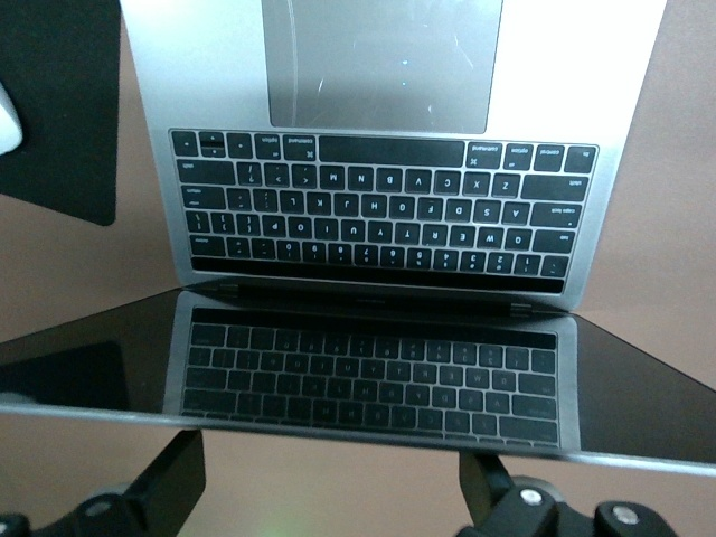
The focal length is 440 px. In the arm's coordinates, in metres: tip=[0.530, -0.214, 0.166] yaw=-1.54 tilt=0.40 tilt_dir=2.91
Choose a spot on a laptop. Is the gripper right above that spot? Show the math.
Laptop: at (627, 101)
Going straight down, the gripper lands at: (346, 378)
Gap right in the image ≈ 0.150 m
Gap up in the image ≈ 0.101 m
Image right, in the arm's axes = (cos(yaw), sin(yaw)) = (cos(-1.54), sin(-1.54)) = (0.031, -1.000)
Image up, in the arm's axes = (-sin(yaw), cos(yaw)) = (1.000, 0.031)
Move = gap right × image right + gap up × image up = 0.150 × (0.031, -1.000) + 0.101 × (1.000, 0.031) = (0.106, -0.147) m
New position = tip + move = (0.530, -0.214) + (0.106, -0.147) = (0.636, -0.361) m
Distance to move = √(0.106² + (-0.147)²) = 0.181 m
Lined up (within 0.02 m)? 0.181 ≥ 0.02, so no
